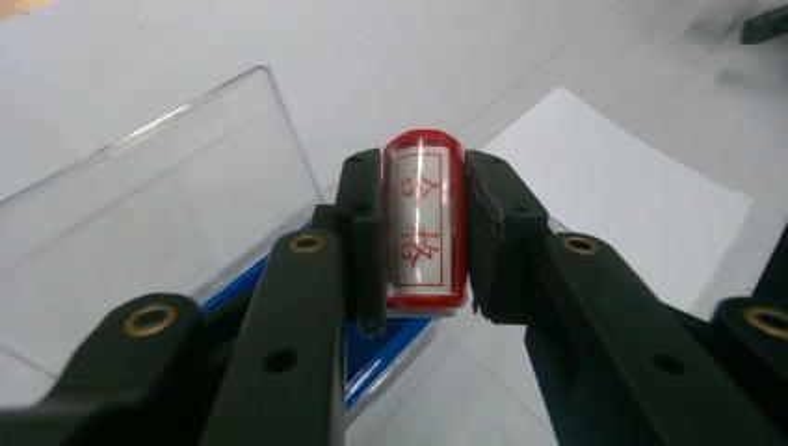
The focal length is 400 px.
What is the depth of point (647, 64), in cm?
33.7
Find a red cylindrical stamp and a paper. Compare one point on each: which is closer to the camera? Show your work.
Red cylindrical stamp: pixel (422, 155), depth ≈ 10.8 cm
Paper: pixel (627, 197), depth ≈ 26.3 cm
Compare the depths: 10.8 < 26.3
Answer: red cylindrical stamp
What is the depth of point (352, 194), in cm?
9.3
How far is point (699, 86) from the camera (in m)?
0.329
